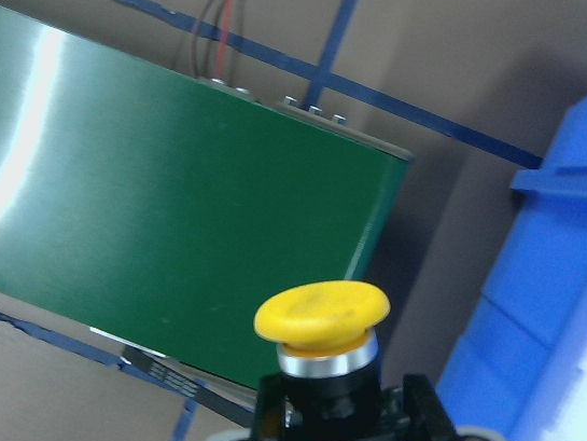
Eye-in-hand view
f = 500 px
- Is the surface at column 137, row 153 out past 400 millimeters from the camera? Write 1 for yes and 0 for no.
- 0
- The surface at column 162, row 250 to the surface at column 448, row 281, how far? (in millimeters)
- 195 millimeters
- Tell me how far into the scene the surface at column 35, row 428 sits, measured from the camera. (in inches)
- 15.0 inches
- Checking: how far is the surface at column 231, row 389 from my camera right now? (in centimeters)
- 29.8 centimeters
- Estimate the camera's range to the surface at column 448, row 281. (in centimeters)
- 34.7 centimeters
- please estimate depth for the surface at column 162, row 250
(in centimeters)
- 28.4 centimeters
